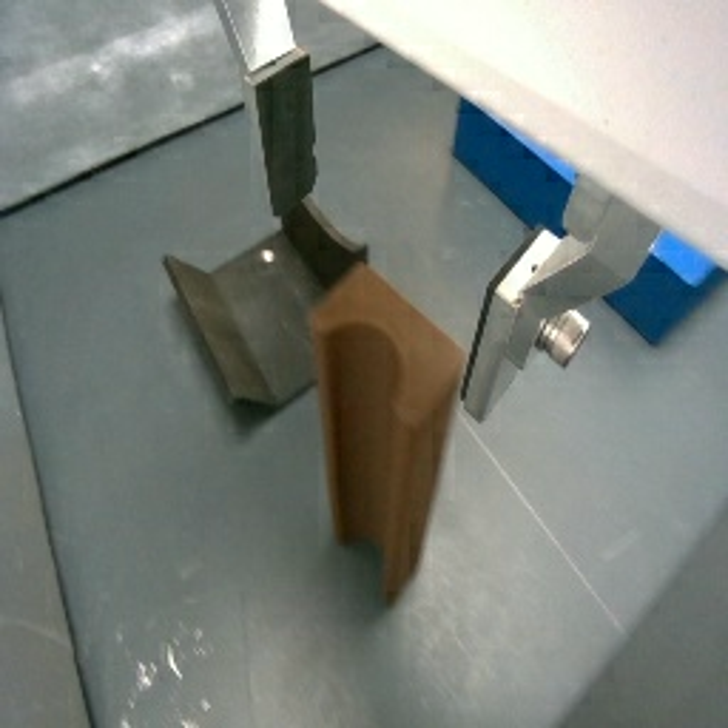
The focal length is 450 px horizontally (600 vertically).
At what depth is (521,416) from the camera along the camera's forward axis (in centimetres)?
30.5

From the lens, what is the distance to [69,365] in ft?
1.092

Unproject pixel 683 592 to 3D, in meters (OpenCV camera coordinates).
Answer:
(0.177, 0.093, 0.237)

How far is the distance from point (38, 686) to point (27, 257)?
0.952 ft

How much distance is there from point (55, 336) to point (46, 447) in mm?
78

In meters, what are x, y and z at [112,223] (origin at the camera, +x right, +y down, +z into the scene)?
(-0.225, -0.097, 0.406)

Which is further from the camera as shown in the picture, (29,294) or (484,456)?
(29,294)

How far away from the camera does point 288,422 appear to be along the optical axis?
1.006 feet

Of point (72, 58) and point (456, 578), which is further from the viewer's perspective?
point (72, 58)

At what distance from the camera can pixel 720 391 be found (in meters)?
0.311

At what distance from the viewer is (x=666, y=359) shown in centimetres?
32.4

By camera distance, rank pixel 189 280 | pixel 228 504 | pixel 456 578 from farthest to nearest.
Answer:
pixel 189 280 > pixel 228 504 > pixel 456 578

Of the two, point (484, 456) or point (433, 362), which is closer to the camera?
point (433, 362)

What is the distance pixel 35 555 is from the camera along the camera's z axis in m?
0.249

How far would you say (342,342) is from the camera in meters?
0.158

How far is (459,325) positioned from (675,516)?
0.166 metres

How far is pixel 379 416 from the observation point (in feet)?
0.589

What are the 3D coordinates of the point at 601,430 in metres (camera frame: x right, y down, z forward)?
(0.167, 0.034, 0.299)

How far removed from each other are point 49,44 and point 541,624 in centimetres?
54.9

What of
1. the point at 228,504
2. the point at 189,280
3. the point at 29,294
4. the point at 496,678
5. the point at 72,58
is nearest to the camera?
the point at 496,678

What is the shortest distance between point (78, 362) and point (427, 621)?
287mm

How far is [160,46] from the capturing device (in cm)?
45.3

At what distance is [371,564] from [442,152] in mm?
320
